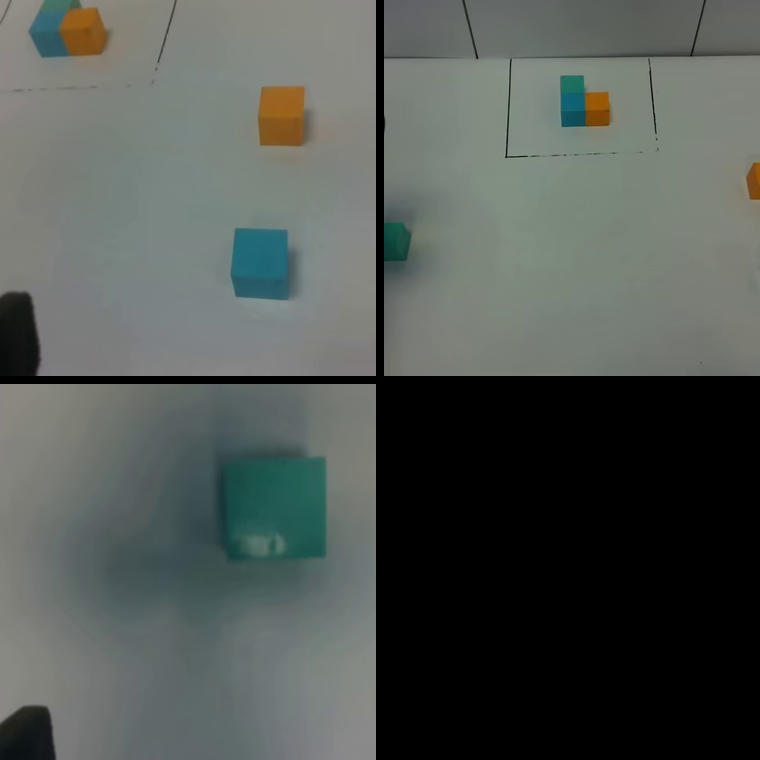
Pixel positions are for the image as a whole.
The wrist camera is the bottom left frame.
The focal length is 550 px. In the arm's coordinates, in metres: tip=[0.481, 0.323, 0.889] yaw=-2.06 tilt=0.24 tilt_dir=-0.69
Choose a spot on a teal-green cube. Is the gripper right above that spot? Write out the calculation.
Teal-green cube: pixel (274, 508)
Where the gripper would land: (217, 604)
Gap right in the picture ≈ 0.022 m
Gap up in the picture ≈ 0.046 m
Picture right, in the arm's axes = (cos(yaw), sin(yaw)) = (cos(-2.06), sin(-2.06)) = (-0.470, -0.883)
Picture up, in the arm's axes = (-sin(yaw), cos(yaw)) = (0.883, -0.470)
Move = gap right * picture right + gap up * picture up = 0.022 * (-0.470, -0.883) + 0.046 * (0.883, -0.470) = (0.030, -0.041) m
Goal = tip + move = (0.481, 0.323) + (0.030, -0.041) = (0.511, 0.282) m
Distance to move = sqrt(0.030^2 + (-0.041)^2) = 0.051 m
Lined up (within 0.02 m)? 0.051 >= 0.02, so no
